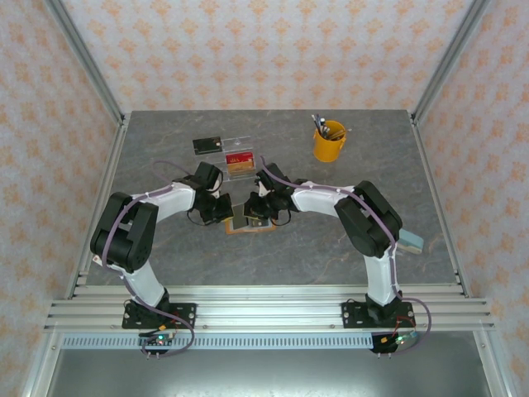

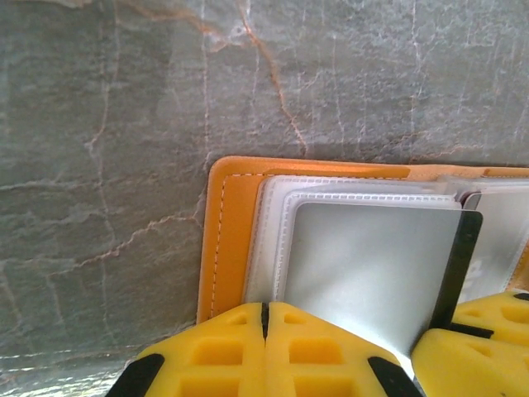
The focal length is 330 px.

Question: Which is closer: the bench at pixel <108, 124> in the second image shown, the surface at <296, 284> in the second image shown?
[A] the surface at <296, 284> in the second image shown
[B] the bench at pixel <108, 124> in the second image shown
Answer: B

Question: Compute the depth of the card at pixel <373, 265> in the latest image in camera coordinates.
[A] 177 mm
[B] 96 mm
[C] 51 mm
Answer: B

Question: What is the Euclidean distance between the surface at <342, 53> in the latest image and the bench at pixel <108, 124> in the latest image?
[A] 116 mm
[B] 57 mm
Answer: B

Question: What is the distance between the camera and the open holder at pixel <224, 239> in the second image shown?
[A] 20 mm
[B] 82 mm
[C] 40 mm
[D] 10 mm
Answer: B

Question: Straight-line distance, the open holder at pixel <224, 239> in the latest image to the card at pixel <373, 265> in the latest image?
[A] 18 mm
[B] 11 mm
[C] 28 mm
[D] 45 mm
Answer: D

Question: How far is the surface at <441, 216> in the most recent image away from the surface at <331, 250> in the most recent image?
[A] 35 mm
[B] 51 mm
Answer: A

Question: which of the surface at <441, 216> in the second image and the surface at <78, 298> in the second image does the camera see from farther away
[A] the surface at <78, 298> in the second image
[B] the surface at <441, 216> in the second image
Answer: B

